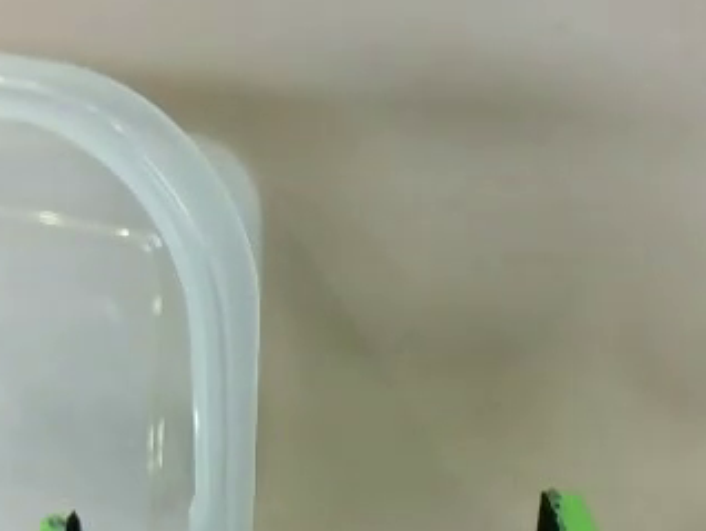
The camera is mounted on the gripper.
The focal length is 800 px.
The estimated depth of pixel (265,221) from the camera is 8.1 inches.
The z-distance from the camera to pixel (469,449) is 8.4 inches.
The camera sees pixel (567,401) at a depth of 8.2 inches.
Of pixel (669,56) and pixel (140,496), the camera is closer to pixel (669,56).
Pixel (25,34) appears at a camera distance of 7.9 inches.
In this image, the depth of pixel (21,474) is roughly 9.2 inches.
